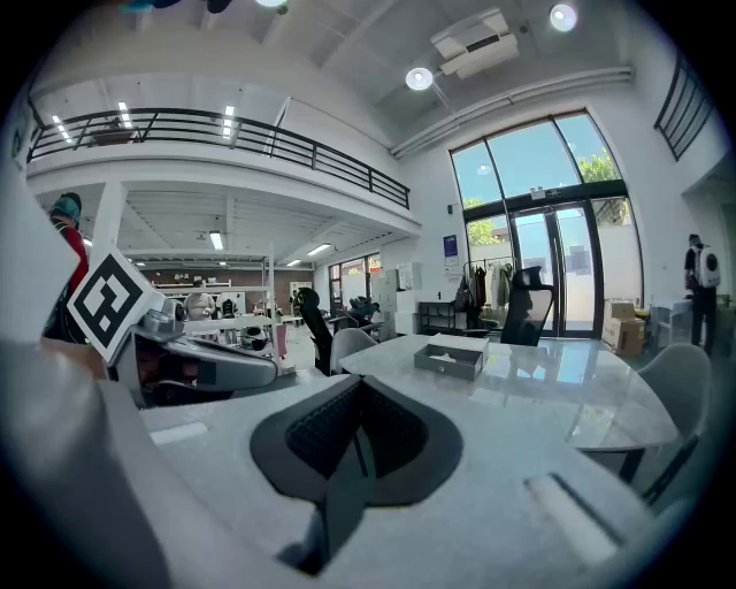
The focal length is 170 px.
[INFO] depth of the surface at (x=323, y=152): 263.0 centimetres.
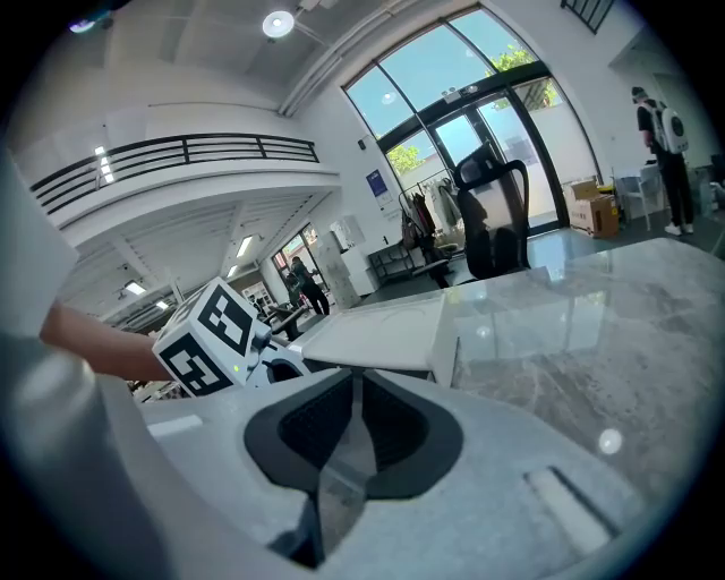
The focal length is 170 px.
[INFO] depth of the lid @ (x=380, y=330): 26.5 centimetres.
